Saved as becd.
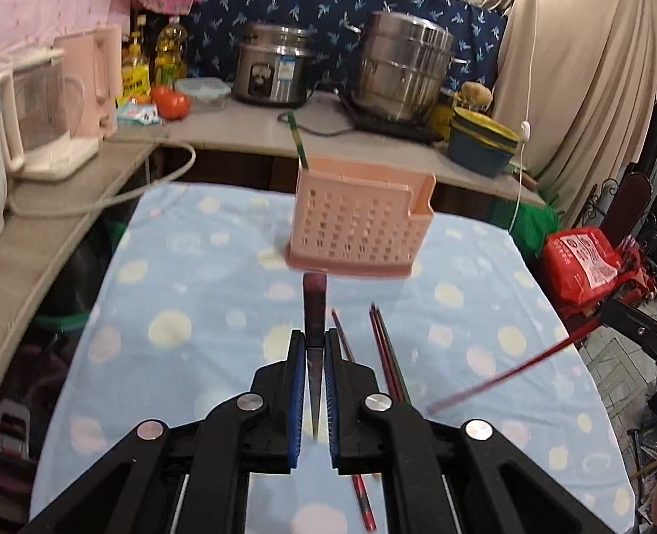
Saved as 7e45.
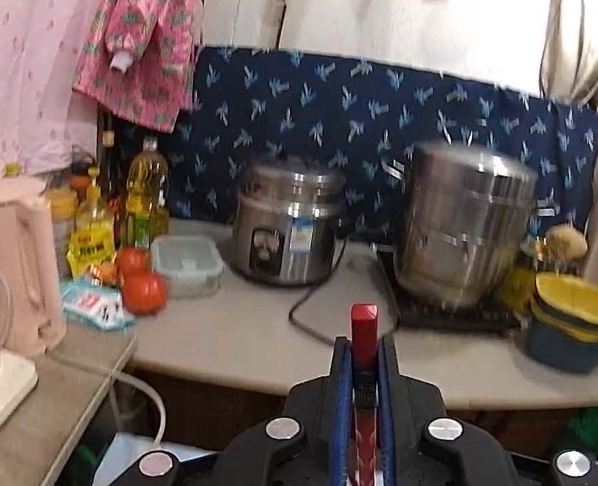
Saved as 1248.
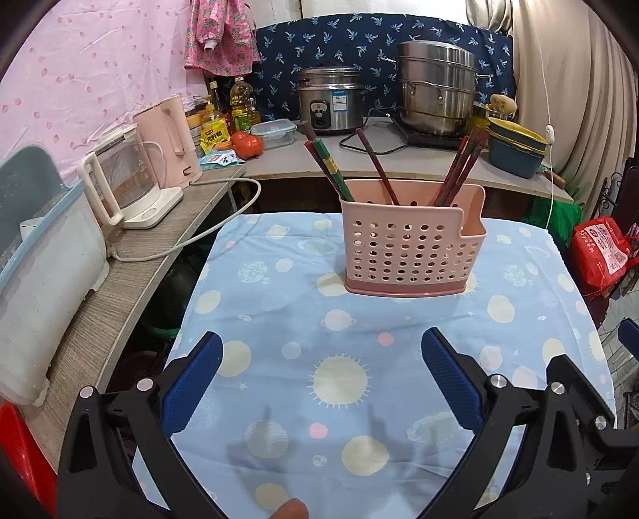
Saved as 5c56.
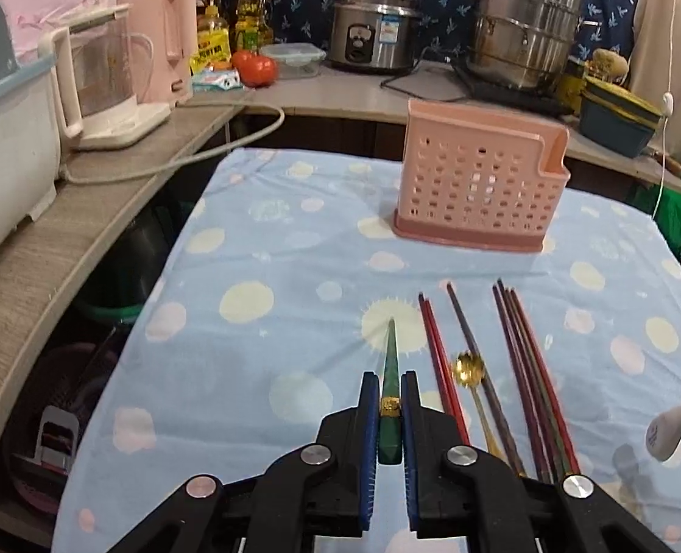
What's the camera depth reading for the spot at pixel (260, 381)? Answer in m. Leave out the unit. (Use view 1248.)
0.261
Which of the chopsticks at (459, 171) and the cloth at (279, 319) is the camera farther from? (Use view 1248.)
cloth
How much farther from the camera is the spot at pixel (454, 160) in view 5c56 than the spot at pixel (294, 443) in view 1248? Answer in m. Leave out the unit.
0.144
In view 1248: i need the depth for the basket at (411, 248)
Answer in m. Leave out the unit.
0.274
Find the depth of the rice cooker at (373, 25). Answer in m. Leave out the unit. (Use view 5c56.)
0.779
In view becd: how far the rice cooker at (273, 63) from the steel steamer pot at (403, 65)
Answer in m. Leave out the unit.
0.365
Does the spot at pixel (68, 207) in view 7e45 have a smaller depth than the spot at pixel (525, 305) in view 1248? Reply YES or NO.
NO
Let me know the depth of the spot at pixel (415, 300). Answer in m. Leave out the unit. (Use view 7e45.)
0.841
